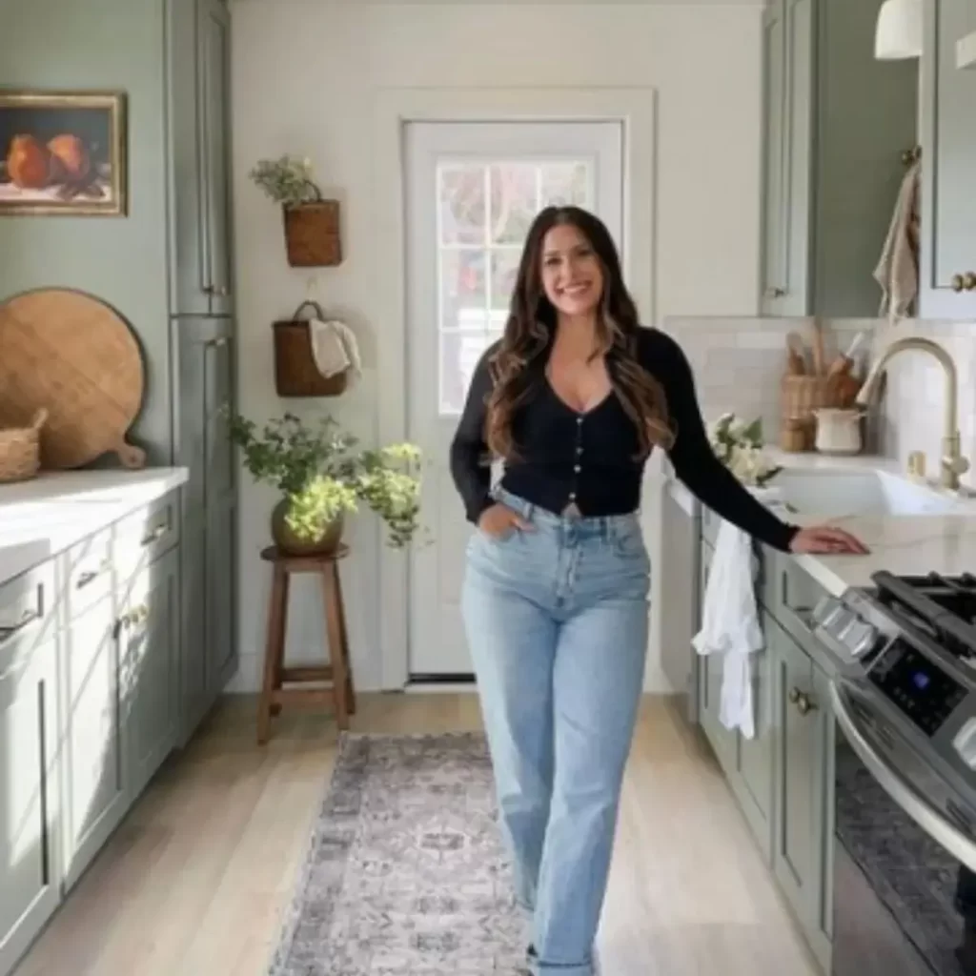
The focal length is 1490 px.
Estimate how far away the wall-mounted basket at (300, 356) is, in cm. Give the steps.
Endpoints: (309, 301), (309, 398)
Physical span ≈ 30.9 cm
Span in the image = 398 - 301 = 97 px
Distance from the camera = focal length · physical span / span in the image = 1490 · 30.9 / 97 = 474.6 cm
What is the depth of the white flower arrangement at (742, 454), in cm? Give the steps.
Endpoints: (726, 414), (760, 487)
Physical span ≈ 21.5 cm
Span in the image = √((760 - 726)² + (487 - 414)²) = 81 px
Distance from the camera = focal length · physical span / span in the image = 1490 · 21.5 / 81 = 395.5 cm
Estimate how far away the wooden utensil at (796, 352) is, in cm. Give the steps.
Endpoints: (793, 333), (797, 376)
Physical span ≈ 13.8 cm
Span in the image = √((797 - 793)² + (376 - 333)²) = 43 px
Distance from the camera = focal length · physical span / span in the image = 1490 · 13.8 / 43 = 478.2 cm
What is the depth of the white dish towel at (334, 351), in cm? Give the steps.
Endpoints: (330, 320), (330, 378)
Physical span ≈ 18.3 cm
Span in the image = 378 - 320 = 58 px
Distance from the camera = focal length · physical span / span in the image = 1490 · 18.3 / 58 = 470.1 cm
